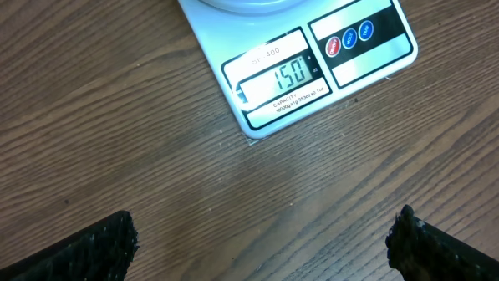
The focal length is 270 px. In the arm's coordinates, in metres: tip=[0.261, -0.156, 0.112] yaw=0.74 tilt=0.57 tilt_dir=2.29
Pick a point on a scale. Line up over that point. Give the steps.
Scale: pixel (303, 39)
Where the gripper would land: (265, 191)
Offset right in the image ≈ 0.027 m
Offset up in the image ≈ 0.114 m
Image right, in the arm's axes = (cos(yaw), sin(yaw)) = (cos(0.74), sin(0.74)) = (0.738, 0.674)
Image up, in the arm's axes = (-sin(yaw), cos(yaw)) = (-0.674, 0.738)
Move = offset right × image right + offset up × image up = 0.027 × (0.738, 0.674) + 0.114 × (-0.674, 0.738) = (-0.057, 0.102) m
New position = tip + move = (0.261, -0.156) + (-0.057, 0.102) = (0.204, -0.054) m
Length of the move = √((-0.057)² + 0.102²) = 0.117 m
Lined up already (within 0.02 m)? 0.117 ≥ 0.02, so no
